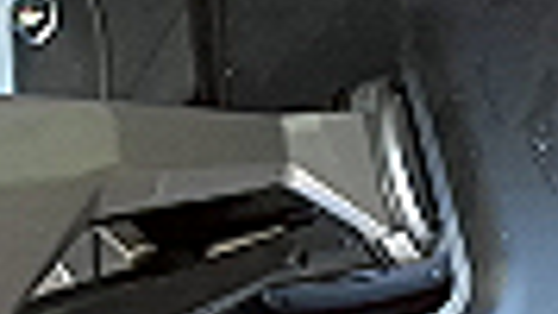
The spot at pixel 47,178 — depth in cm? Roughly is fine. Return JSON.

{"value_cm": 14}

what is distance of the spot at pixel 391,65 to the camera
In cm, please. Roughly is fine. Return JSON.

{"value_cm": 44}

The spot at pixel 460,103 further away than the spot at pixel 122,128? Return JSON.

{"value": true}

For this image, determine the depth of the spot at pixel 291,40. In cm, please. Roughly is fine. Return JSON.

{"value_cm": 49}

Find the depth of the spot at pixel 128,47. In cm, please. Roughly is fine. Return JSON.

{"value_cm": 55}

the depth at the spot at pixel 485,135 in cm? Roughly is fine. Return JSON.

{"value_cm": 38}

